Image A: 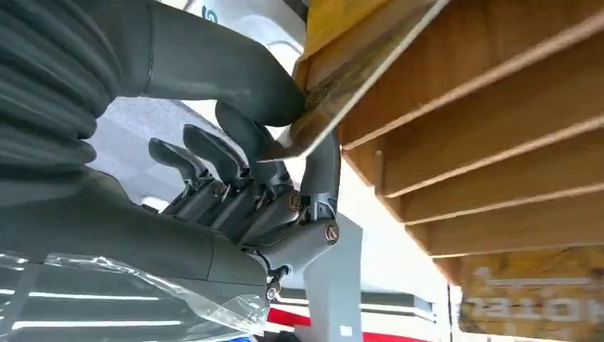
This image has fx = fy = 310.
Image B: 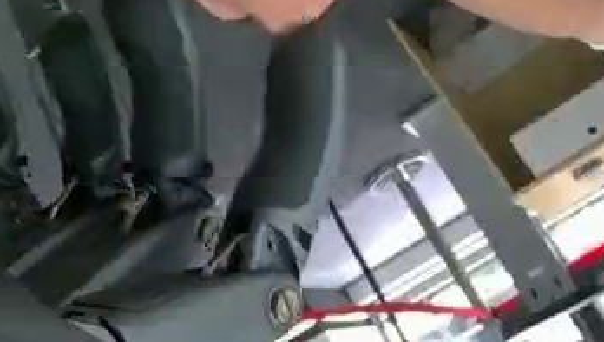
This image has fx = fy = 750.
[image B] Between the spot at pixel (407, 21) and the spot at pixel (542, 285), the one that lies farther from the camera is the spot at pixel (542, 285).
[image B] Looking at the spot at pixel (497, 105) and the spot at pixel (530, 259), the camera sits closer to the spot at pixel (497, 105).
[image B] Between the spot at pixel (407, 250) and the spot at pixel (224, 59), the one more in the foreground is the spot at pixel (224, 59).
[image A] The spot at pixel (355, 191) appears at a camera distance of 0.337 m.
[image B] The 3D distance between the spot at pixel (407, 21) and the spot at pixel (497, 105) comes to 0.418 m.
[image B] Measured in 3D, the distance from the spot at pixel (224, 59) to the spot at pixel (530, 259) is 1.509 m.
